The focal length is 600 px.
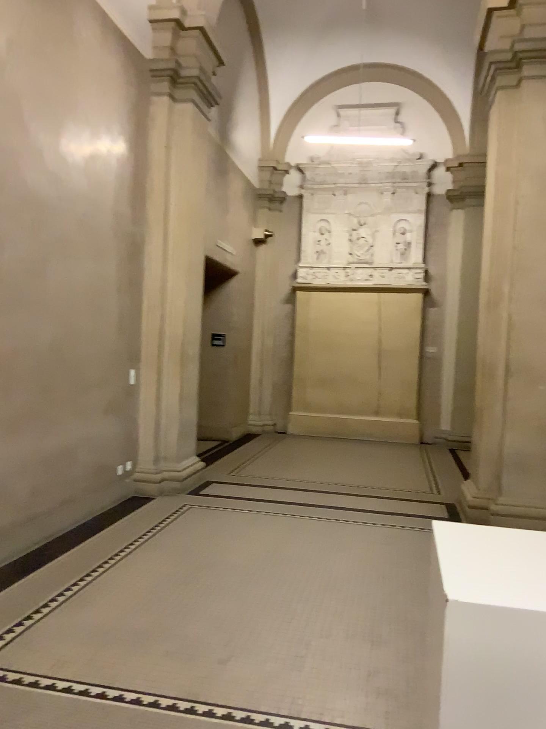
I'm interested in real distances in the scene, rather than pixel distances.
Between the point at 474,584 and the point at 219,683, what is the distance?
173cm

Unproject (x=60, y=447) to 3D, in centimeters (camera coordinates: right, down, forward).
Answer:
(-163, 64, 459)

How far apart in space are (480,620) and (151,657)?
2.07 metres

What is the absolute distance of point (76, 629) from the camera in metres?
3.11

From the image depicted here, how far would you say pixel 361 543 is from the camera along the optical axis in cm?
459

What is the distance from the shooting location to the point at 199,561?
412 cm

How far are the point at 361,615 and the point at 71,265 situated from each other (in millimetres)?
3264

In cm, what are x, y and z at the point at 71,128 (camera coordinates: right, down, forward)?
(-157, -181, 467)

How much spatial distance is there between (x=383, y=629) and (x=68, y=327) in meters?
3.11

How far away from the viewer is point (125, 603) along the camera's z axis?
3422 mm

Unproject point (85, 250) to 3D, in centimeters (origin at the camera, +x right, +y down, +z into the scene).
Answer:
(-154, -91, 492)

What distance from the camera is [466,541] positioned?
1.64m

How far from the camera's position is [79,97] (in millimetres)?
4812

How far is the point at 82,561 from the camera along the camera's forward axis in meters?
4.05

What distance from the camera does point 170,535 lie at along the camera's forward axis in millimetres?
4633

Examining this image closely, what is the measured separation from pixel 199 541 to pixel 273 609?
1.25m

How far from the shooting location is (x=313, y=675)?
2748 millimetres
